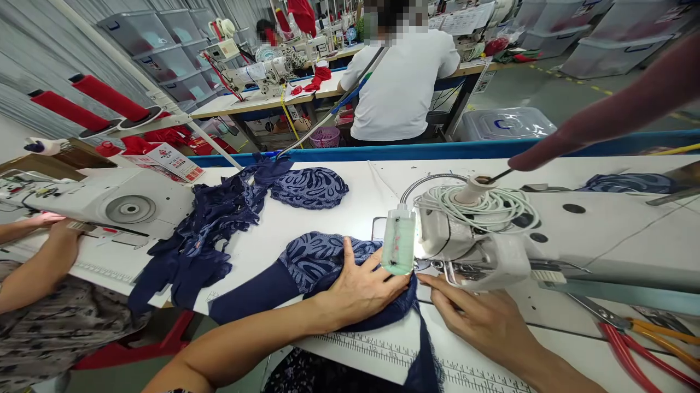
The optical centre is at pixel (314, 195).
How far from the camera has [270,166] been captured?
606 millimetres

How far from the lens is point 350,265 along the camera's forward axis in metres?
0.28

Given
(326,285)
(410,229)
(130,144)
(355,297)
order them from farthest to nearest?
(130,144) > (326,285) > (355,297) > (410,229)

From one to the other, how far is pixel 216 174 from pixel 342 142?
1.53 meters

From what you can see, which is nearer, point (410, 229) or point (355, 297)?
point (410, 229)

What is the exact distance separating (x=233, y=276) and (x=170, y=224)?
0.26 metres

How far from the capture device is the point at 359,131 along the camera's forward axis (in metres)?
0.92

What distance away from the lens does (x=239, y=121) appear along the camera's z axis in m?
1.73

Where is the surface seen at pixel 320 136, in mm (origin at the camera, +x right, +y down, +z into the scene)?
(58, -763, 1666)

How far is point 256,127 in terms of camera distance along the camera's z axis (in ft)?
8.53

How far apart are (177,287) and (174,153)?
21.32 inches

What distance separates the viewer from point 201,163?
0.86m

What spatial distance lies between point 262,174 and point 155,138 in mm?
2219

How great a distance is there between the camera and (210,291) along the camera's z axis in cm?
34.9

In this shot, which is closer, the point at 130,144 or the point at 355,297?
the point at 355,297

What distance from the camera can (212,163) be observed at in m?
0.86

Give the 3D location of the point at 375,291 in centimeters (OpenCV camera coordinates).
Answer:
(8.7, 18.2, 24.4)

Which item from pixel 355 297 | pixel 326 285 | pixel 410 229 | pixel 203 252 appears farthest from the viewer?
pixel 203 252

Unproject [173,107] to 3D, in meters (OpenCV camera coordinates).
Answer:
(-0.310, -0.258, 0.378)

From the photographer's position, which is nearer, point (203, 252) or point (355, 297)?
point (355, 297)

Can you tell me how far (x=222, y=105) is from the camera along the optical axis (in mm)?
1485

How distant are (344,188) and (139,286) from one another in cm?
54.4

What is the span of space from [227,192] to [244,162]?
0.967 ft
